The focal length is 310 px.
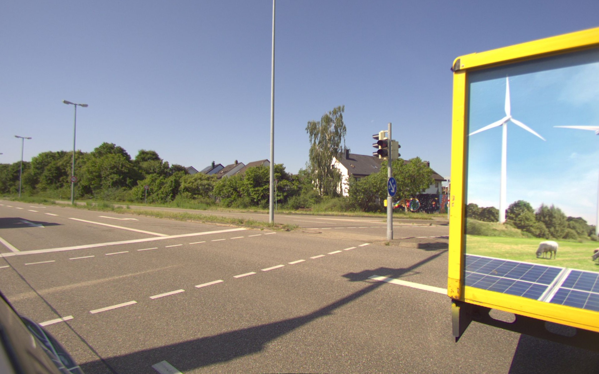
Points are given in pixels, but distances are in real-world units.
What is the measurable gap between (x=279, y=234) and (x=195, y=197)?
35537 millimetres

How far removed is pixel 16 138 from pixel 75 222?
5008 cm

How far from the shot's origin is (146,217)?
18004 millimetres

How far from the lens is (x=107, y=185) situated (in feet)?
195

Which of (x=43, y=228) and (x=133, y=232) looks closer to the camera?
(x=133, y=232)

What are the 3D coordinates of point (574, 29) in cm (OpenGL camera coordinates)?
(139, 76, -154)

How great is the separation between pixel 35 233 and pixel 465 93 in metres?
14.2

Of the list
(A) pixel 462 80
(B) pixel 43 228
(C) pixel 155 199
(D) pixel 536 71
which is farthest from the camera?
(C) pixel 155 199

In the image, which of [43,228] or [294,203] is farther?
[294,203]

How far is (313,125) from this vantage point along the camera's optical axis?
1570 inches

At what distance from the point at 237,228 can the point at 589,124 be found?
11.5 meters

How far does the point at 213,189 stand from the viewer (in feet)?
147

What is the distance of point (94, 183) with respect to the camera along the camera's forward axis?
61.1 metres

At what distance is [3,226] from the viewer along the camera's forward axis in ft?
45.5

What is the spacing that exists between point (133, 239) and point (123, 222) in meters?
6.95

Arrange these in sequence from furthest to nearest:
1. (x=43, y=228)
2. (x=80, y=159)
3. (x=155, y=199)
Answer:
1. (x=80, y=159)
2. (x=155, y=199)
3. (x=43, y=228)

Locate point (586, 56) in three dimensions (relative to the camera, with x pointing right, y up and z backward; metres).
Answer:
(1.47, 0.63, -1.57)

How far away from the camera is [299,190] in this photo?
119 feet

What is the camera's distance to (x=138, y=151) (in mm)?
78664

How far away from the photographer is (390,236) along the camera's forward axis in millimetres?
10727

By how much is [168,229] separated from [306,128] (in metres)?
29.9

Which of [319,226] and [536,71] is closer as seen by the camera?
[536,71]

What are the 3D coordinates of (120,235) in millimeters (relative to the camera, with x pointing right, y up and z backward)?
(-5950, -1644, -10623)
